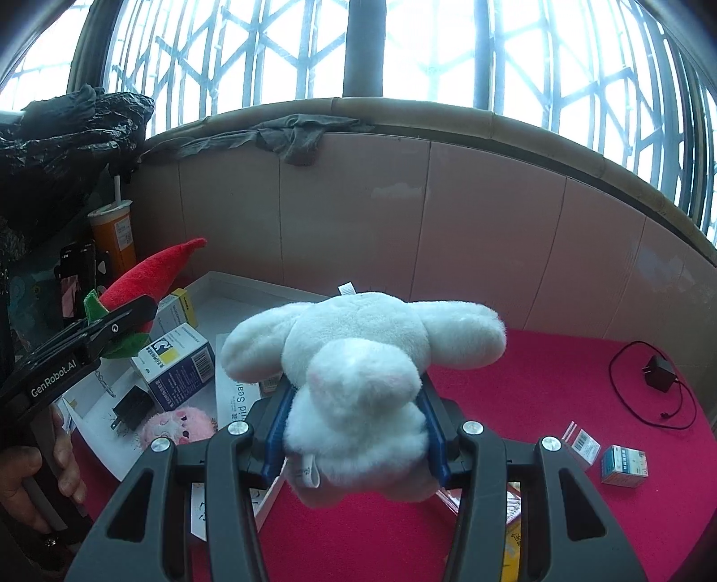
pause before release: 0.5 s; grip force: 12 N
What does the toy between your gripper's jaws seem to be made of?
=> Soft, fluffy plush fabric
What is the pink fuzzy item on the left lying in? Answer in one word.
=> Tray
Who is nearer to the camera, the red mat located at (560,381) or the point at (498,89)?
=> Pretty sure it's the red mat located at (560,381).
Work out how far the white bunny plush located at (359,358) is from the camera's viewpoint. Use inches.
=> Approximately 3.0 inches.
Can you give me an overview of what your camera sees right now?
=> My gripper is holding a white plush toy above a table with a bright pink-red cover. On the left, another gripper held by a hand has a red, pepper-shaped plush near a white tray with boxes and other small items, while a black cable and small boxes lie on the right. Behind the table are a pale tiled wall and bright windows with metal bars.
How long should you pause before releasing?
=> 0.5 s
